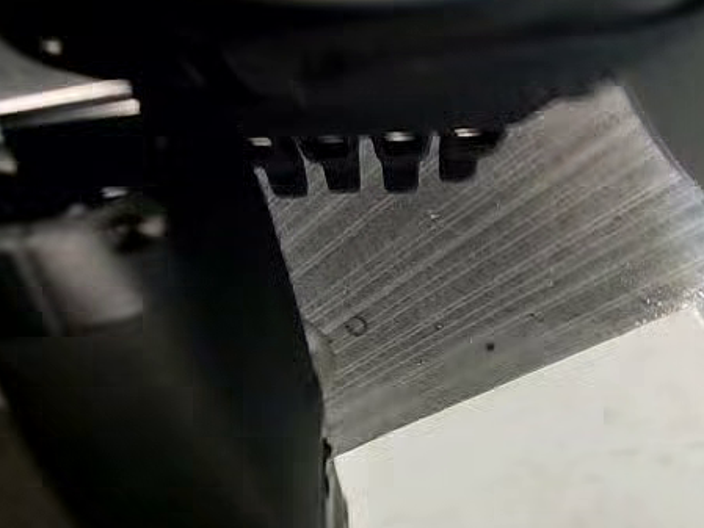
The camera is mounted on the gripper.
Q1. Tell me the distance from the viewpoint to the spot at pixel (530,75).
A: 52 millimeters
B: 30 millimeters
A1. A: 52 millimeters

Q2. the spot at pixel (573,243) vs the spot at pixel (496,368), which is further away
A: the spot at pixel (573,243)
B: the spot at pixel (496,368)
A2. B: the spot at pixel (496,368)

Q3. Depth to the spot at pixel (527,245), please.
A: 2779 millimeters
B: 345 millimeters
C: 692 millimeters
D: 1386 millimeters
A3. C: 692 millimeters

